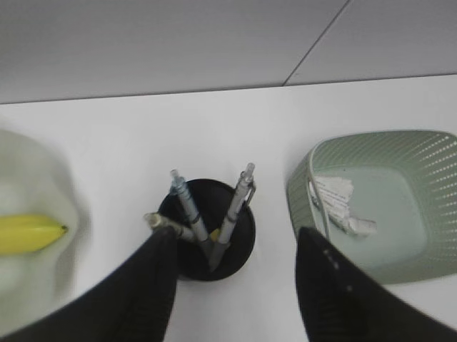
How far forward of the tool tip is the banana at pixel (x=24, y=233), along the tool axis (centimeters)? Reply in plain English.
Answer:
Only counting the approach direction, the banana at pixel (x=24, y=233) is forward of the fingertip plane by 15.2cm.
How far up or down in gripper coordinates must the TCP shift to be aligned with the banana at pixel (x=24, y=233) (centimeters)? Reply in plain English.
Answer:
The gripper's vertical error to the banana at pixel (x=24, y=233), expressed in its own frame, is 9.3cm down.
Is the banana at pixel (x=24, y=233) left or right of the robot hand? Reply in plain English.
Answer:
To bring the tool in line with the banana at pixel (x=24, y=233), nudge it left.
